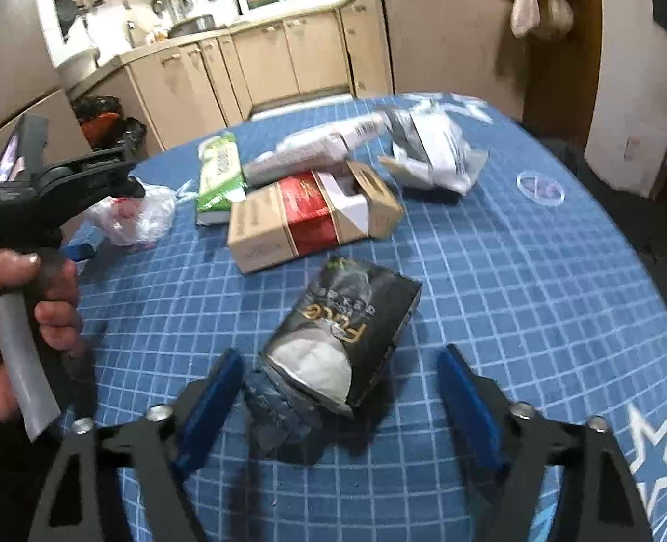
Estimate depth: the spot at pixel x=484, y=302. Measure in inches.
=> 5.3
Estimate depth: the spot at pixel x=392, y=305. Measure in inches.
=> 4.7
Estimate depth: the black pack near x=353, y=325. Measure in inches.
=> 4.6
